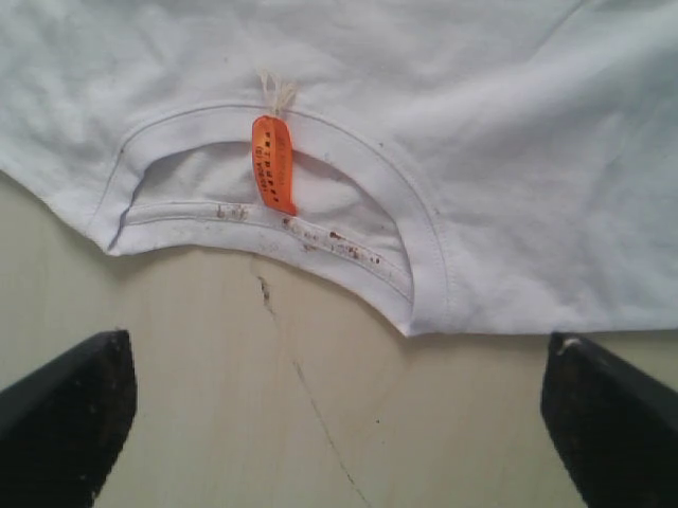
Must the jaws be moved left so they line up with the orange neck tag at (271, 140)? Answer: Yes.
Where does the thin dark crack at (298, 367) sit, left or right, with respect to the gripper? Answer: Left.
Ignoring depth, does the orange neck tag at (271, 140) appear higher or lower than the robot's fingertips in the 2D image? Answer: Higher.
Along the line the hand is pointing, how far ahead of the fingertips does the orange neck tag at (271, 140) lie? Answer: ~147 millimetres.
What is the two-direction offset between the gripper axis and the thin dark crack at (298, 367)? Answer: Left: 23 millimetres, down: 98 millimetres.
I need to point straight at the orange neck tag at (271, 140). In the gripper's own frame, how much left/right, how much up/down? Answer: Left: 33 millimetres, up: 25 millimetres.
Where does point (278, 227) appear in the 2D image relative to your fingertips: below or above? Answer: Above.
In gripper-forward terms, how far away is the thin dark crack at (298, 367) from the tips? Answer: ~140 millimetres.
